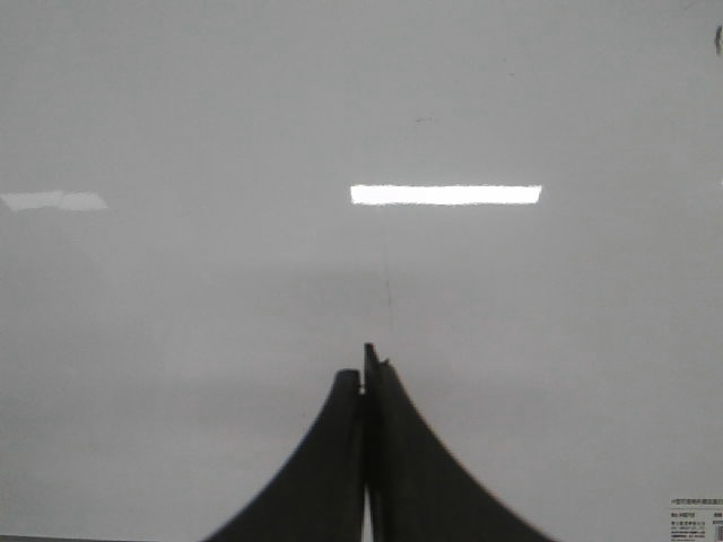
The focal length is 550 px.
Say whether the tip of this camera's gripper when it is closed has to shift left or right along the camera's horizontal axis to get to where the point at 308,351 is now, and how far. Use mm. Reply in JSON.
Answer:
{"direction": "left", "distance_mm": 32}

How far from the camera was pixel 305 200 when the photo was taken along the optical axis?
1.045 ft

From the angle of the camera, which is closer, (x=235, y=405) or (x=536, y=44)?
(x=536, y=44)

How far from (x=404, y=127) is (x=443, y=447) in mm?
250

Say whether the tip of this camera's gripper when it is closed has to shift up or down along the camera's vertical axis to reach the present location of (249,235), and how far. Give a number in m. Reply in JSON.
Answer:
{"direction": "up", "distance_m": 0.045}

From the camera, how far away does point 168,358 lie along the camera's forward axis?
1.090 feet

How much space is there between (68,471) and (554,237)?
12.60 inches

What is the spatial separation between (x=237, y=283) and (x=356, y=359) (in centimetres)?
8.2

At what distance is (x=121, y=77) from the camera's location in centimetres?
32.5

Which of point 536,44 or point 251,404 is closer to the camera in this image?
point 536,44

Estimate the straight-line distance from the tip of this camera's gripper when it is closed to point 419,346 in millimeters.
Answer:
205

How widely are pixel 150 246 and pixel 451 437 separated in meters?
0.207

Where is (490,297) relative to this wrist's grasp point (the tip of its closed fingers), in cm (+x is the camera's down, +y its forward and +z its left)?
(-1.0, 19.7, -7.2)

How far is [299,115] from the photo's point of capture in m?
0.316

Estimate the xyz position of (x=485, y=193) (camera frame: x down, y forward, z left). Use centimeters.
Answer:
(-3.6, 31.0, -7.1)

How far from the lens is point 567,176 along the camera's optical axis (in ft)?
1.003

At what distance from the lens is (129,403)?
0.336m

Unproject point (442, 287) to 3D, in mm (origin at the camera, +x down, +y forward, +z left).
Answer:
(17, 315, -48)

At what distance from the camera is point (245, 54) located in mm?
317

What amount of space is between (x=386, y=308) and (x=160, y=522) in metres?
0.190

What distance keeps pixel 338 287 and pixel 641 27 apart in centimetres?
21.5

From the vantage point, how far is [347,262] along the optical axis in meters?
0.319

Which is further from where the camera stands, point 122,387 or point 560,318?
point 122,387

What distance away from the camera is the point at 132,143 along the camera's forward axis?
0.326 metres

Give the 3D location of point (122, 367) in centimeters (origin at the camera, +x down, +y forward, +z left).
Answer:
(6.6, 33.5, 14.1)
